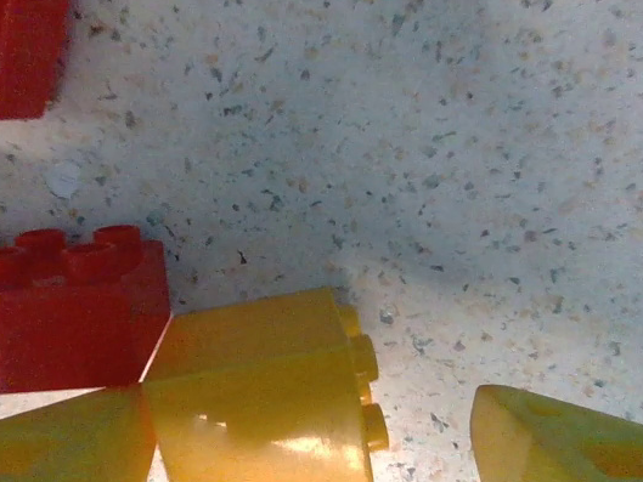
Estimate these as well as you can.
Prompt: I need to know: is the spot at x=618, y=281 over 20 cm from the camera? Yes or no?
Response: No

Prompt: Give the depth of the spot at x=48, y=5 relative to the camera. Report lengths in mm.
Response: I'd estimate 82 mm.

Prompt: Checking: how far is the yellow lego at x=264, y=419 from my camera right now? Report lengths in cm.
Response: Around 8.6 cm.

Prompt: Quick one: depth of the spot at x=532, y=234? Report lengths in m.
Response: Its depth is about 0.117 m.

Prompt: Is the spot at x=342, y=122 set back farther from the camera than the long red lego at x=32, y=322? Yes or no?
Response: Yes

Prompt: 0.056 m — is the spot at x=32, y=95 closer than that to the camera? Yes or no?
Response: No

